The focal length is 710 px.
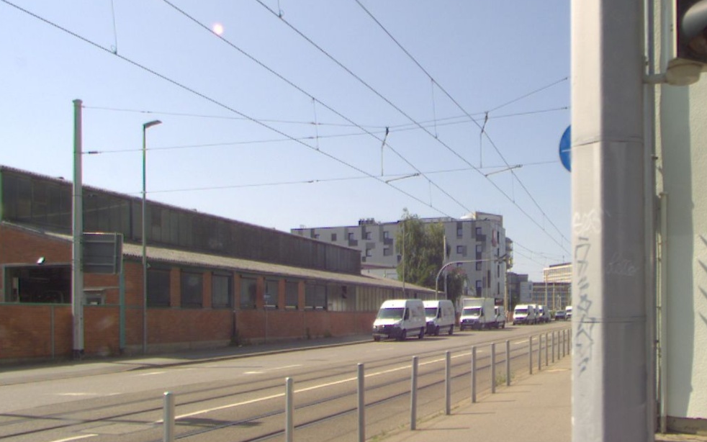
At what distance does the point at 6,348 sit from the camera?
24329mm

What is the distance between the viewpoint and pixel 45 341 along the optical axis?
84.7 feet

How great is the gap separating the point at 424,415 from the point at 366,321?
42977mm

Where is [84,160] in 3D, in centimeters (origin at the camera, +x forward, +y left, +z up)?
(2761, 975, 202)

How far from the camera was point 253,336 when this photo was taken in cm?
3837

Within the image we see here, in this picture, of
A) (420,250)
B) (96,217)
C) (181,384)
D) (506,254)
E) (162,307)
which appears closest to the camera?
(181,384)

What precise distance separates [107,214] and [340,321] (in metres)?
17.2

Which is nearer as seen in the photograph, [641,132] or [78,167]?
[641,132]

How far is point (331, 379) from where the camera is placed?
649 inches

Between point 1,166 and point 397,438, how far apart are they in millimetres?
29279

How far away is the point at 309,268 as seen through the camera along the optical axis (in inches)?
2087

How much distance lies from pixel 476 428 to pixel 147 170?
81.6ft

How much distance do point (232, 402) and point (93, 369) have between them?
12953 mm

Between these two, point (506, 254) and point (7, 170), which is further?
point (506, 254)

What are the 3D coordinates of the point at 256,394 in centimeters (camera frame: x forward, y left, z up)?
(1347, 183, -319)

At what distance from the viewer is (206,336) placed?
3443 centimetres

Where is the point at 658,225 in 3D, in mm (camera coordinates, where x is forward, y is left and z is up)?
(3077, -1371, -14)

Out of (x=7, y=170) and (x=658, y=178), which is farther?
(x=7, y=170)

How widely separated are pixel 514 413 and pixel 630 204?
724cm

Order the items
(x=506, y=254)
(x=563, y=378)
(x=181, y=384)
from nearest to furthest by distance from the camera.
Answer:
1. (x=563, y=378)
2. (x=181, y=384)
3. (x=506, y=254)

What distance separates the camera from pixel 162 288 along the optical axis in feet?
104

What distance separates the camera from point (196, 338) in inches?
1328

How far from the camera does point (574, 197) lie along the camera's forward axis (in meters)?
3.09
